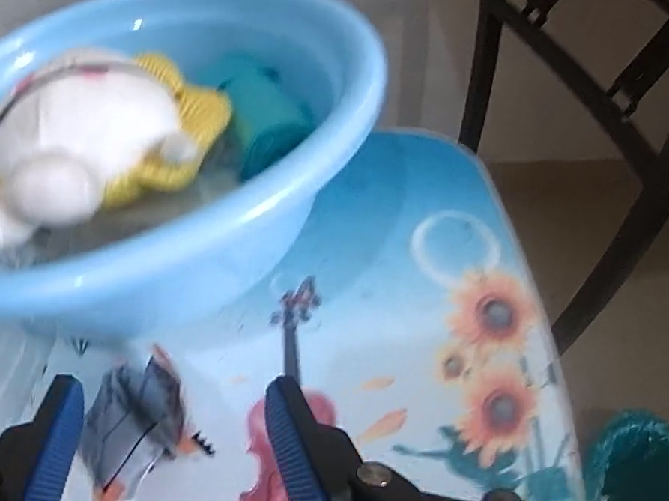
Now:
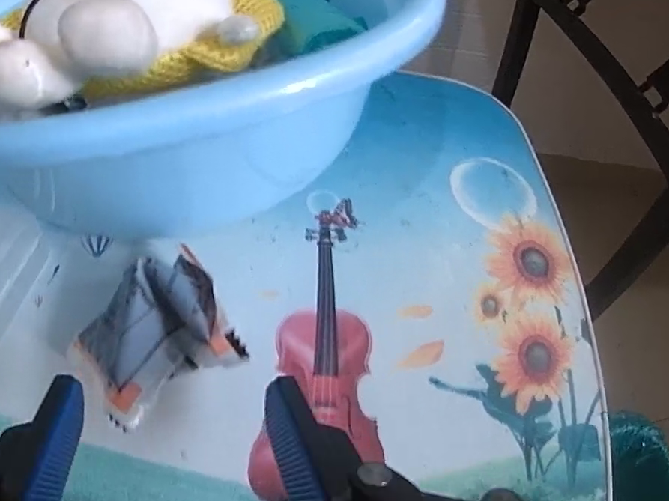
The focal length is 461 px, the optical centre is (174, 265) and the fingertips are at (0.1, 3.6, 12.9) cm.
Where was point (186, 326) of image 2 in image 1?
[159, 426]
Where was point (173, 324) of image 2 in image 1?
[149, 424]
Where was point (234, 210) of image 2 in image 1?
[200, 308]
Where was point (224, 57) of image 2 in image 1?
[170, 176]
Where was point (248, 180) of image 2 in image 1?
[206, 288]
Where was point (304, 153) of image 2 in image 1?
[258, 254]
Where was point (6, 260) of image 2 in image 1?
out of view
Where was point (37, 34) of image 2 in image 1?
out of view
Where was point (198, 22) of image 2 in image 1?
[143, 143]
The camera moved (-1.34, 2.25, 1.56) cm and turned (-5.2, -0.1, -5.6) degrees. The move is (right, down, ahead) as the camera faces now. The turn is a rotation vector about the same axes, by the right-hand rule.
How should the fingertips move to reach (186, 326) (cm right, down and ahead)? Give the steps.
Match in image 1: (159, 426)
Lens distortion: too large to triangulate
Estimated depth ~ 13.9 cm
Right of the camera = (x - centre x) * depth / focal length = (186 - 174) * 13.9 / 461 = 0.4 cm
Down from the camera = (y - centre y) * depth / focal length = (326 - 265) * 13.9 / 461 = 1.8 cm
From the fingertips = (right, down, depth) - fingertips = (0.4, 1.8, 13.9) - (0.1, 3.6, 12.9) = (0.3, -1.8, 1.0) cm
Is that point where the fingertips would close? maybe
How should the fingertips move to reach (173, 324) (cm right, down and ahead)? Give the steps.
Match in image 1: (149, 424)
Lens distortion: too large to triangulate
Estimated depth ~ 14.0 cm
Right of the camera = (x - centre x) * depth / focal length = (173 - 174) * 14.0 / 461 = 0.0 cm
Down from the camera = (y - centre y) * depth / focal length = (324 - 265) * 14.0 / 461 = 1.8 cm
From the fingertips = (right, down, depth) - fingertips = (0.0, 1.8, 14.0) - (0.1, 3.6, 12.9) = (-0.1, -1.8, 1.1) cm
Is that point where the fingertips would close? no
